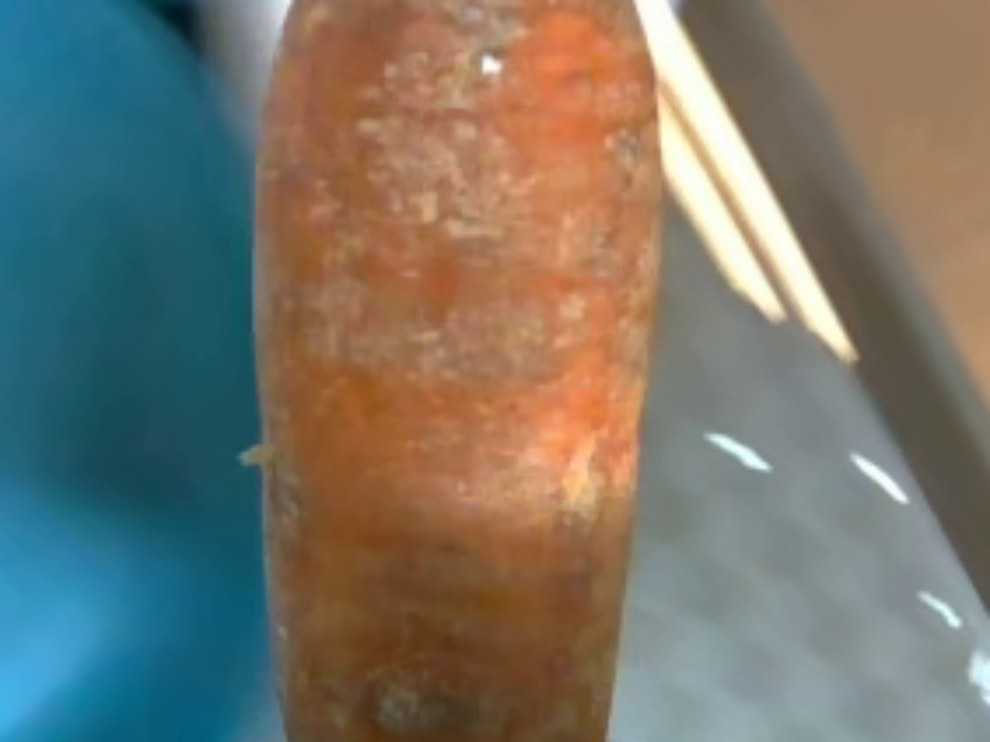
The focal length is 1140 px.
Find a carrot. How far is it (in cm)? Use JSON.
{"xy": [460, 134], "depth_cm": 6.7}
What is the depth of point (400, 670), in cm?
7.3
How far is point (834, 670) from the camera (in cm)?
22.3
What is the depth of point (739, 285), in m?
0.233
